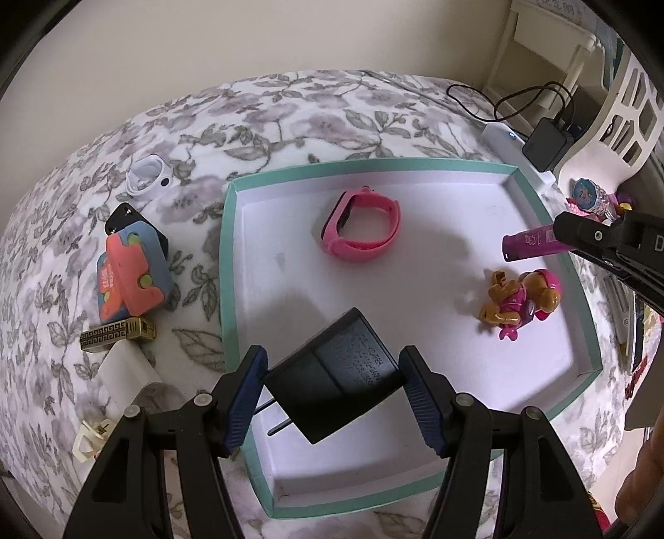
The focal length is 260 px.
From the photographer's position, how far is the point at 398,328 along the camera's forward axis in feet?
0.544

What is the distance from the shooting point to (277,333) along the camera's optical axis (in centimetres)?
16.3

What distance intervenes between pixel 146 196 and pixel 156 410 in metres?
0.208

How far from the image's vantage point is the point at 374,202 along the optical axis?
7.68 inches

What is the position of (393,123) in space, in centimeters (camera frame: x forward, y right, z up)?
(25.9, 7.6, 19.6)

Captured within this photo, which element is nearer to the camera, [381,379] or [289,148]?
[381,379]

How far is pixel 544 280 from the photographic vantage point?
0.144 meters

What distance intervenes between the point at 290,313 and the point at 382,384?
87 millimetres

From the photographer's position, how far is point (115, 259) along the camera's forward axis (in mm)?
141

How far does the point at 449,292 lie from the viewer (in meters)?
0.176

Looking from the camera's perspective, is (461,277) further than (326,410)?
Yes

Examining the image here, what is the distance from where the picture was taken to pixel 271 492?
0.110 metres

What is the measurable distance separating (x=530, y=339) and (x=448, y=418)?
16.3 cm

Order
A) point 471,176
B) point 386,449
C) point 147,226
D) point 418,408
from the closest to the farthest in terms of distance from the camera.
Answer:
point 418,408 → point 386,449 → point 147,226 → point 471,176

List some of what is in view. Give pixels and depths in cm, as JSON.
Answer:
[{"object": "tray", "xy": [227, 265], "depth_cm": 15.4}, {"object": "black plug", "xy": [332, 377], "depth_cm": 10.0}, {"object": "pink watch", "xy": [361, 226], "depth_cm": 19.5}, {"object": "flowery cloth", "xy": [290, 104], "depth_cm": 27.3}, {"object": "toy dog", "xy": [518, 305], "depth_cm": 14.7}]

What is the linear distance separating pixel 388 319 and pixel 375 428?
0.074 m

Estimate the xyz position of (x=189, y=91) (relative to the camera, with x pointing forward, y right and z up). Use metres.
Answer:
(0.307, -0.256, 0.352)

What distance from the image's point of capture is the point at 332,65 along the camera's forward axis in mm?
329
